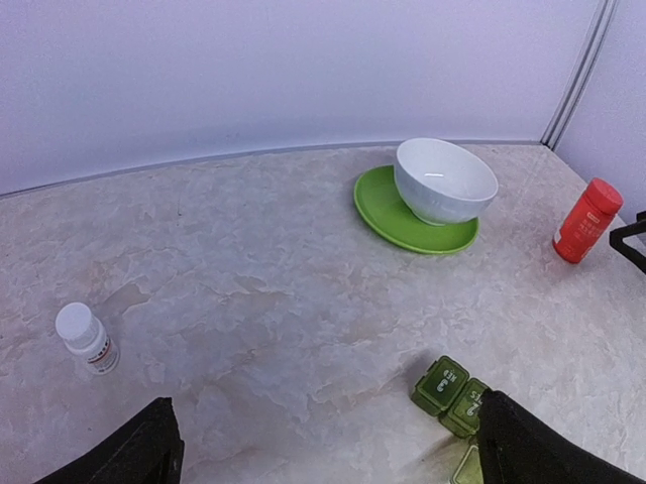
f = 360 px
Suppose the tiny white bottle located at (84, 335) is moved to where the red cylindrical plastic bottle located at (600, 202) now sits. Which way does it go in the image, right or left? right
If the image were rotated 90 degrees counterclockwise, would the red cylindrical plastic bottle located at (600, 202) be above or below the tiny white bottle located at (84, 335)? above
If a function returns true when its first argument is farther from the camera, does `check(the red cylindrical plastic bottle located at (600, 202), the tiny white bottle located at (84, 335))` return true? yes
